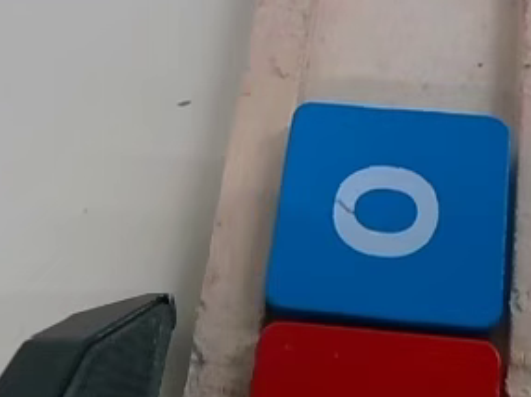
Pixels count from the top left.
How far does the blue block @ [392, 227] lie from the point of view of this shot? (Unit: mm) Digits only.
97
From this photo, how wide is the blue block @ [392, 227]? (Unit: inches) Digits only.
1.2
